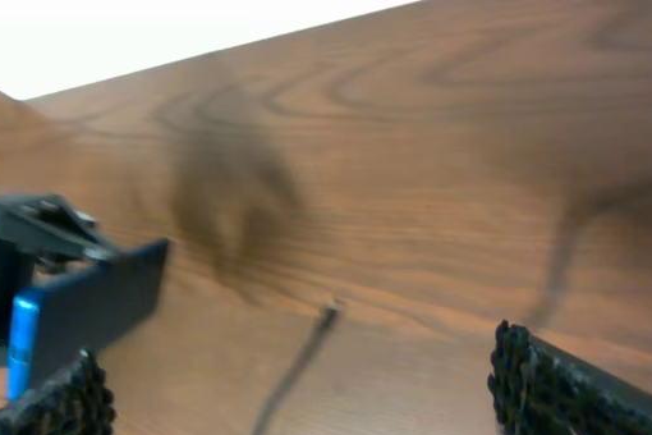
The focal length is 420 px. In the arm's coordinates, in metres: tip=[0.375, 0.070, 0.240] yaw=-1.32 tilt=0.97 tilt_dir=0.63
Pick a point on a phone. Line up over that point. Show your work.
Phone: pixel (78, 311)
Where the gripper would land: (452, 411)
Error right in the image ≈ -0.191 m
Error up in the image ≈ 0.054 m
Image right, in the arm's axes = (cos(yaw), sin(yaw)) = (cos(-1.32), sin(-1.32)) = (0.248, -0.969)
Image up, in the arm's axes = (-sin(yaw), cos(yaw)) = (0.969, 0.248)
Move = error right * image right + error up * image up = -0.191 * (0.248, -0.969) + 0.054 * (0.969, 0.248) = (0.005, 0.198) m
Goal = tip + move = (0.375, 0.070) + (0.005, 0.198) = (0.380, 0.268) m
Length of the move = sqrt(0.005^2 + 0.198^2) = 0.198 m
Lined up to begin with (within 0.02 m)? 0.198 >= 0.02, so no
